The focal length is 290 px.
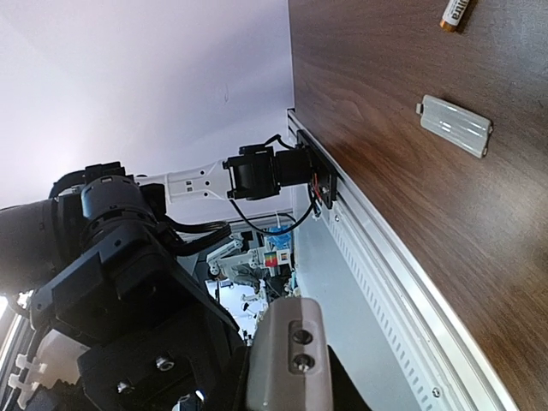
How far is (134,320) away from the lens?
0.091m

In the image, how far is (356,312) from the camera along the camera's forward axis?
15.83 inches

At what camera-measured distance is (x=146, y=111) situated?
58.9 cm

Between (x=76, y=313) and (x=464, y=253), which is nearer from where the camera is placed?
(x=76, y=313)

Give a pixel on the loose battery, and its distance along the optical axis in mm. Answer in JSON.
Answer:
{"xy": [455, 13], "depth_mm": 119}

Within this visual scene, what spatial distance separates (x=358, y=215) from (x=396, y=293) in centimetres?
11.2

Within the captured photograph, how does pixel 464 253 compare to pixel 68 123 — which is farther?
pixel 68 123

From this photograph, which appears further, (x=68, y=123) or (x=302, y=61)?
(x=68, y=123)

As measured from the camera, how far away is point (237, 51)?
0.551 meters

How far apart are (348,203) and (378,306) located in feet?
0.463

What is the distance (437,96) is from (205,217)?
0.673 meters

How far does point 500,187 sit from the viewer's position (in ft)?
0.424

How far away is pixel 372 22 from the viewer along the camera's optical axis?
221 millimetres

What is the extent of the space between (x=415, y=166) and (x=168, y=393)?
223mm

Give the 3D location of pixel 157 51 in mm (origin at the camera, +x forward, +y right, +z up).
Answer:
(521, -256, 322)

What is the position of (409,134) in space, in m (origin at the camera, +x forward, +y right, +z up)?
(0.214, 0.107, 0.057)

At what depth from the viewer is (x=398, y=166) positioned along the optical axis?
240 millimetres

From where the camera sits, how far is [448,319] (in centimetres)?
18.9
